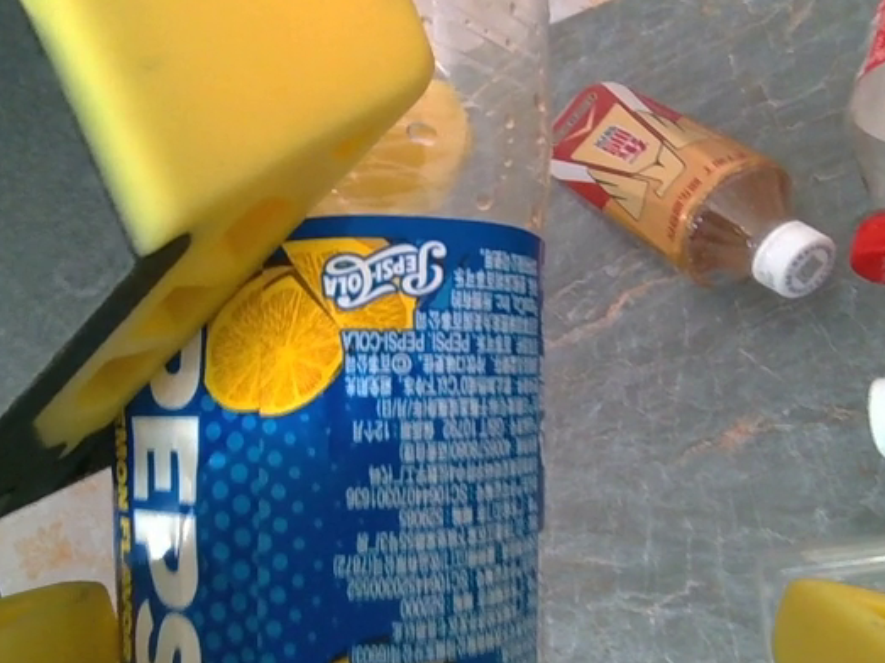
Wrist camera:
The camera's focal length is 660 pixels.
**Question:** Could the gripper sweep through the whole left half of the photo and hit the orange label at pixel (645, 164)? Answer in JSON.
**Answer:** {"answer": "no"}

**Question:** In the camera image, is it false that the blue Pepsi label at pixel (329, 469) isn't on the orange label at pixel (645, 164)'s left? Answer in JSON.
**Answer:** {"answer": "yes"}

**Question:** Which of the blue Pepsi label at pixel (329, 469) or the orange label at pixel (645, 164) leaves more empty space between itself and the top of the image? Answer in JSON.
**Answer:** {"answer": "the blue Pepsi label"}

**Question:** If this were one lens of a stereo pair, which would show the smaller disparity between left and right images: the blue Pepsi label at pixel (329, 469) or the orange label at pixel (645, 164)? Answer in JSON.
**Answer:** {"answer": "the orange label"}

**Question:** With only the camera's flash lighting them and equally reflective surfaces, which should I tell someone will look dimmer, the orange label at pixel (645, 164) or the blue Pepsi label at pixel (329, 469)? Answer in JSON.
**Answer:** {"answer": "the orange label"}

